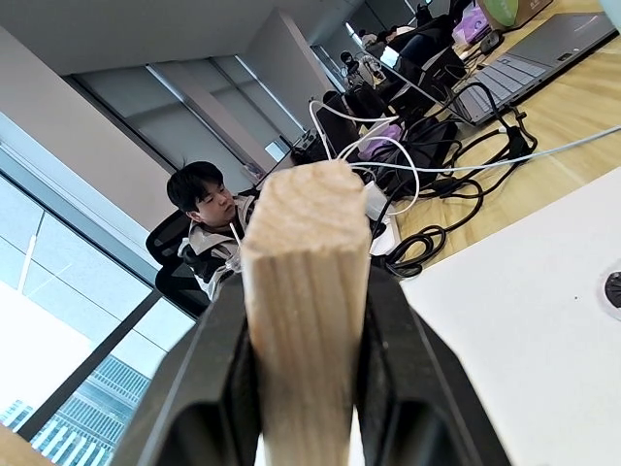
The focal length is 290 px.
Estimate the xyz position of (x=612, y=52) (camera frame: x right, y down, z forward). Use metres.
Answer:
(0.410, -0.269, 0.383)

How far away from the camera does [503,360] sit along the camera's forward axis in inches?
8.30

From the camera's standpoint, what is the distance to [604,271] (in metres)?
0.200

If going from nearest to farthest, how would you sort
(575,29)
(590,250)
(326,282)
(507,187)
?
(326,282) → (590,250) → (507,187) → (575,29)

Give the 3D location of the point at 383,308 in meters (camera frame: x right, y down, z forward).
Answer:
(0.017, 0.013, 0.069)

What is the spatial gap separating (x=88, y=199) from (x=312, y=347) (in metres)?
1.930

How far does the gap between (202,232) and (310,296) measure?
1147mm

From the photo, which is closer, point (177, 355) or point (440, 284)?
point (177, 355)

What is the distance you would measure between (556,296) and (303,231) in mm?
238

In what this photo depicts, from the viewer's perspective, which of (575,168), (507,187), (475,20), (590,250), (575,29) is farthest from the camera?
(475,20)

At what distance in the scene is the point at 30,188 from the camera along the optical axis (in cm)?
162.7

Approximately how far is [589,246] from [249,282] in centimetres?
27.4

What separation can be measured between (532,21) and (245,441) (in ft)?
3.653

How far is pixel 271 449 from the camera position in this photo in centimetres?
7.6

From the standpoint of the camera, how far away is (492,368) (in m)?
0.212

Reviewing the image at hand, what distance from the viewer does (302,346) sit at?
2.54 inches

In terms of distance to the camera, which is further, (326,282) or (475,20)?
(475,20)

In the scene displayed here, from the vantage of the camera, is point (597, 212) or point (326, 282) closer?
point (326, 282)

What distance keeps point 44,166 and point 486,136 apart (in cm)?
196.1

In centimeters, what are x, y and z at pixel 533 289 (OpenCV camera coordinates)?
(17.5, 3.0, 23.1)

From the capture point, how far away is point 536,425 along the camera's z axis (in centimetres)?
17.0

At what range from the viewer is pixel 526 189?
0.332 metres

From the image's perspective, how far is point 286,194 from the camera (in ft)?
0.246
